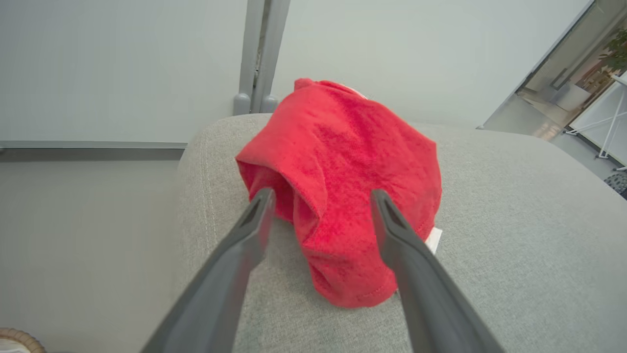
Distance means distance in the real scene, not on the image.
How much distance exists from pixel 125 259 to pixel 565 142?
130.10 inches

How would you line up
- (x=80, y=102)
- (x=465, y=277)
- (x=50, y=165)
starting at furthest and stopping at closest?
1. (x=50, y=165)
2. (x=80, y=102)
3. (x=465, y=277)

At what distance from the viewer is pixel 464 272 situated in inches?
8.52

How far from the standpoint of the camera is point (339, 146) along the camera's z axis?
0.135m

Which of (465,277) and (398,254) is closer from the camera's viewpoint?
(398,254)

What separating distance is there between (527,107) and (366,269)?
3788 millimetres

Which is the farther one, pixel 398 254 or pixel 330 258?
pixel 330 258

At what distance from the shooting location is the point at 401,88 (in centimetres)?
66.8

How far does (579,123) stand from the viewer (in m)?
2.339

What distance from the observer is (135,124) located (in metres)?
0.507

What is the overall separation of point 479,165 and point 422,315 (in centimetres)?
39.2

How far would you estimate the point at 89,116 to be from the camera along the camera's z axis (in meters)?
0.464

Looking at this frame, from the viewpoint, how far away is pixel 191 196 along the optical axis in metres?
0.242

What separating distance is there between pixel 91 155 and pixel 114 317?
15.58 inches

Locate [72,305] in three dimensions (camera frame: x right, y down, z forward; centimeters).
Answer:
(-38.2, 20.4, 35.7)

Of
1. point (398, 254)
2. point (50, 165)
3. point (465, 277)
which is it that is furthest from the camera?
point (50, 165)

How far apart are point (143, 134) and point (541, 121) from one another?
346.5cm

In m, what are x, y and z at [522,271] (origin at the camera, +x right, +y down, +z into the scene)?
(0.215, 0.098, 0.239)

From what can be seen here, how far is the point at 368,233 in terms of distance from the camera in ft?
0.425

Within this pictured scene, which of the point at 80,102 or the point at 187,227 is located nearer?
the point at 187,227

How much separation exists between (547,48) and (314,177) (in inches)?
41.81

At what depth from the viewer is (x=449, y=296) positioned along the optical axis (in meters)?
0.060

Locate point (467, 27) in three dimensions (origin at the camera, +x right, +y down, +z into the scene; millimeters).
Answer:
(390, -377, 589)
